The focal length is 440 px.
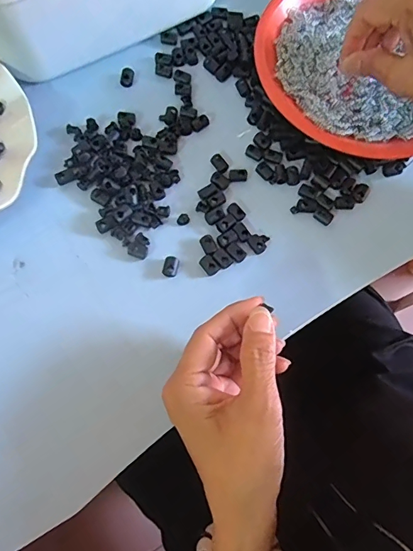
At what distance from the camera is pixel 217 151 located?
0.37 m

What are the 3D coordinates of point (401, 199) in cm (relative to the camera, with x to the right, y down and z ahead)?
(16.2, -6.3, 36.5)

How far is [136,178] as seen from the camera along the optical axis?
357 mm

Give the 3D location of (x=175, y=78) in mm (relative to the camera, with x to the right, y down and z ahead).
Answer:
(-27, -174, 389)

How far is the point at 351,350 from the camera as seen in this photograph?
1.610ft

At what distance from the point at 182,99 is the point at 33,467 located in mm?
313

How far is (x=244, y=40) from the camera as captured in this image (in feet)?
1.31

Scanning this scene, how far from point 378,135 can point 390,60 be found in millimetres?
60

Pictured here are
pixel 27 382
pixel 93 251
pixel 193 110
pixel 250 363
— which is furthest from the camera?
pixel 193 110

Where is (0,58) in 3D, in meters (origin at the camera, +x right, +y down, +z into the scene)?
(-0.167, -0.175, 0.355)

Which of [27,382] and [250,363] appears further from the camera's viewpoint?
[27,382]

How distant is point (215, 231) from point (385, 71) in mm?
174

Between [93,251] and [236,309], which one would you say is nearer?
[236,309]

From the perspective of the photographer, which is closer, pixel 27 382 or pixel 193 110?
pixel 27 382

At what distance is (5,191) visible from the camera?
1.099ft

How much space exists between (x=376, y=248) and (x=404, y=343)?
0.22 metres

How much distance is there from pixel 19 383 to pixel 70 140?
198 mm

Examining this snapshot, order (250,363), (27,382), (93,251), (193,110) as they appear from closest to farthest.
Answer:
(250,363) < (27,382) < (93,251) < (193,110)

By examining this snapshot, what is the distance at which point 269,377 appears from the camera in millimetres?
256

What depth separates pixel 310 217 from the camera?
0.36 meters

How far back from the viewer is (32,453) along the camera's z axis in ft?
0.98

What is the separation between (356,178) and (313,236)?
6.4 cm

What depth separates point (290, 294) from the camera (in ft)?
1.13
